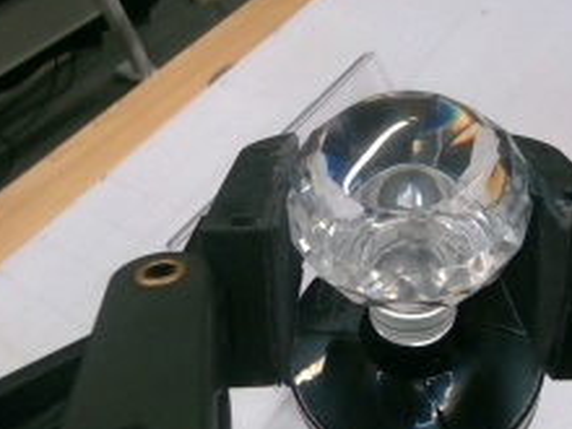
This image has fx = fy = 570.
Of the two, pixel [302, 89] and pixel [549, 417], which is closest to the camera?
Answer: pixel [549, 417]
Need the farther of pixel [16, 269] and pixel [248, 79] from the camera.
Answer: pixel [248, 79]
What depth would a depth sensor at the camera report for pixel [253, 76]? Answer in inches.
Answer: 18.2
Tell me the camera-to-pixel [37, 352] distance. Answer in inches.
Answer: 12.7
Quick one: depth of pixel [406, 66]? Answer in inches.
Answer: 16.6
